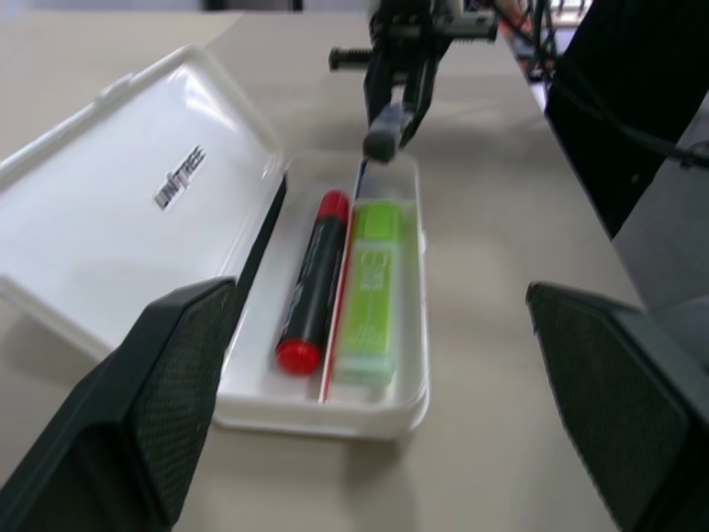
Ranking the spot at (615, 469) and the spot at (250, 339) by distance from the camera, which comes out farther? The spot at (250, 339)
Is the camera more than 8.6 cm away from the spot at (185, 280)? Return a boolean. True
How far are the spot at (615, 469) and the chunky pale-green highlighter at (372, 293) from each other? 11.9 cm
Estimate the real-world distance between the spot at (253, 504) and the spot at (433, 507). 5.5 cm
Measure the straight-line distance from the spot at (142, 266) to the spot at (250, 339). 5.0 cm
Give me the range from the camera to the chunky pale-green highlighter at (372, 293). 18.1 cm
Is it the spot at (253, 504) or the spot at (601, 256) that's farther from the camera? The spot at (601, 256)
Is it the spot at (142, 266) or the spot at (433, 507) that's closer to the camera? The spot at (433, 507)
